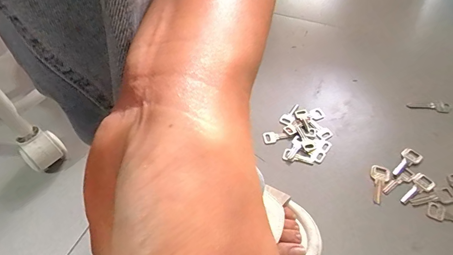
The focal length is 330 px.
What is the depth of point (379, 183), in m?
0.418
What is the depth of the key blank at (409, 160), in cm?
43.6
